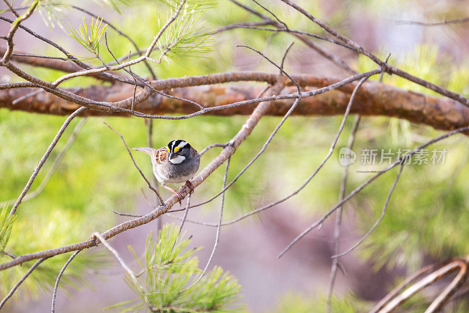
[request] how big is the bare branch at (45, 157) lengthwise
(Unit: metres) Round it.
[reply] 0.16 m
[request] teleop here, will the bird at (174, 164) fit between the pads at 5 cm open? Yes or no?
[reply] No
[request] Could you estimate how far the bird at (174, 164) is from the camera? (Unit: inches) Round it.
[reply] 40 in
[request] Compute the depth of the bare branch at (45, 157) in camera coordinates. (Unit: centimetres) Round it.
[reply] 81 cm
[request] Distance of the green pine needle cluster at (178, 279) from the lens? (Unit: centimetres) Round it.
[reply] 83 cm
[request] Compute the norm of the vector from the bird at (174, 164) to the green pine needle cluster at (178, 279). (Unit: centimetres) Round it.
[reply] 24 cm
